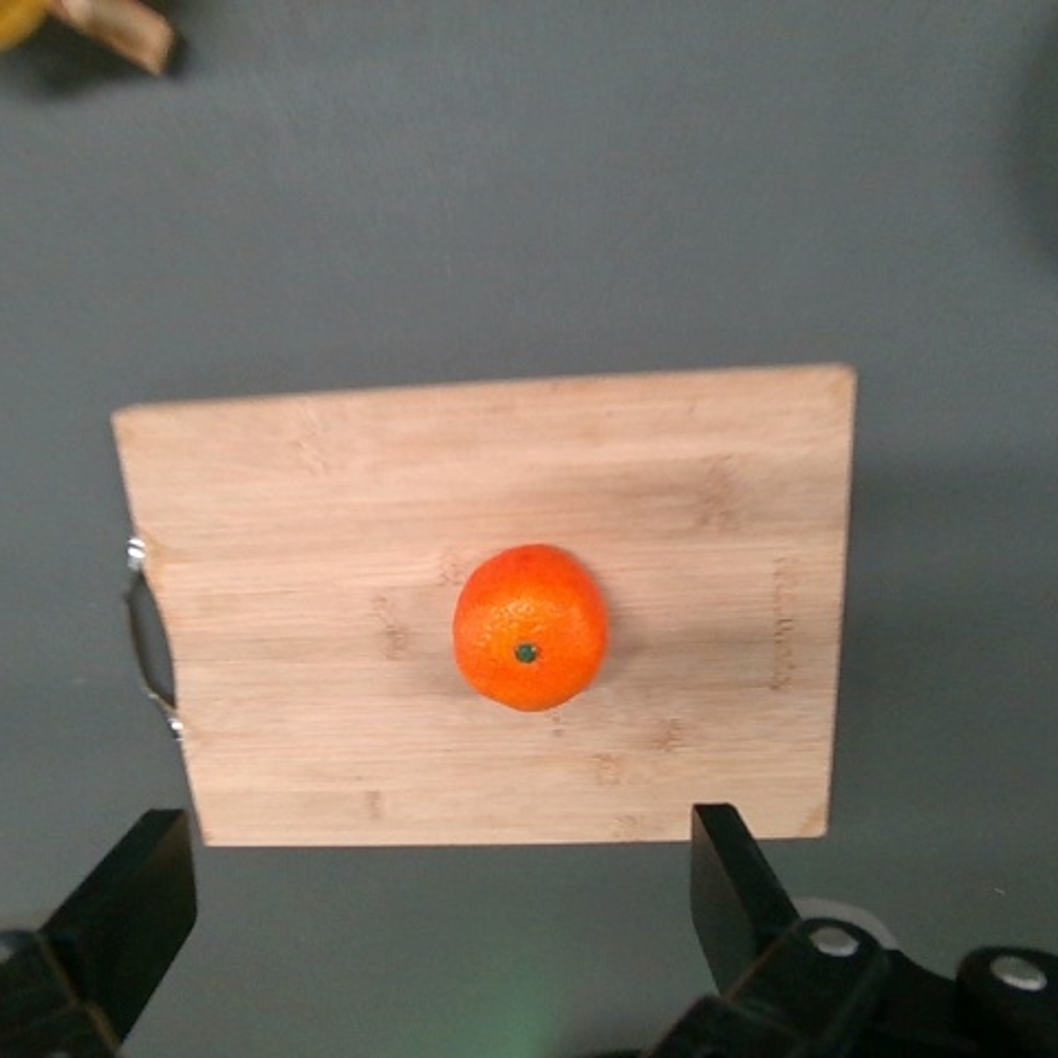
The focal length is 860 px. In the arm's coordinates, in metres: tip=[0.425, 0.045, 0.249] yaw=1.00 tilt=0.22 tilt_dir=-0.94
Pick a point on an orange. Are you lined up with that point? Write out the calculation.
Orange: at (527, 618)
Where the gripper would land: (515, 522)
Gap right in the picture ≈ 0.008 m
Gap up in the picture ≈ -0.025 m
Picture right, in the arm's axes = (cos(yaw), sin(yaw)) = (cos(1.00), sin(1.00)) = (0.540, 0.841)
Picture up, in the arm's axes = (-sin(yaw), cos(yaw)) = (-0.841, 0.540)
Move = gap right × picture right + gap up × picture up = 0.008 × (0.540, 0.841) + (-0.025) × (-0.841, 0.540) = (0.025, -0.007) m
Goal = tip + move = (0.425, 0.045) + (0.025, -0.007) = (0.450, 0.038) m
Distance to move = √(0.025² + (-0.007)²) = 0.026 m
Lined up (within 0.02 m)? 0.026 ≥ 0.02, so no
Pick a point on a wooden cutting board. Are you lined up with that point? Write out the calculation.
Wooden cutting board: at (311, 527)
Where the gripper would land: (515, 522)
Gap right in the picture ≈ -0.097 m
Gap up in the picture ≈ -0.002 m
Picture right, in the arm's axes = (cos(yaw), sin(yaw)) = (cos(1.00), sin(1.00)) = (0.540, 0.841)
Picture up, in the arm's axes = (-sin(yaw), cos(yaw)) = (-0.841, 0.540)
Move = gap right × picture right + gap up × picture up = -0.097 × (0.540, 0.841) + (-0.002) × (-0.841, 0.540) = (-0.051, -0.083) m
Goal = tip + move = (0.425, 0.045) + (-0.051, -0.083) = (0.374, -0.038) m
Distance to move = √((-0.051)² + (-0.083)²) = 0.097 m
Lined up (within 0.02 m)? 0.097 ≥ 0.02, so no
